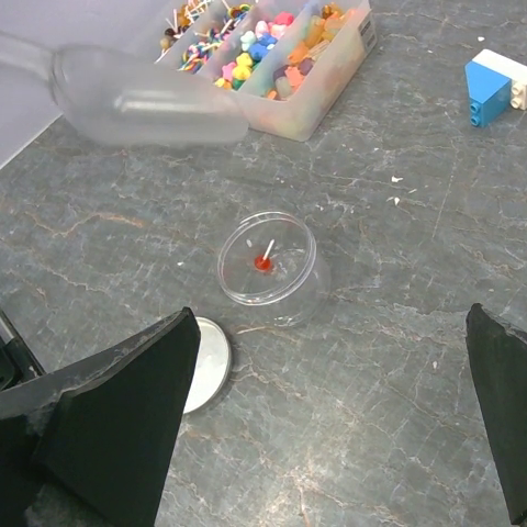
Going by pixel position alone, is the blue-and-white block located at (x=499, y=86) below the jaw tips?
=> no
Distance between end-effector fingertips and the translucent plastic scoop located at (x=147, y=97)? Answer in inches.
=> ~8.3in
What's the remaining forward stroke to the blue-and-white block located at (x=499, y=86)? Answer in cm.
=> ~31.7cm
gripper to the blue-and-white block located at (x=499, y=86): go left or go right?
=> right
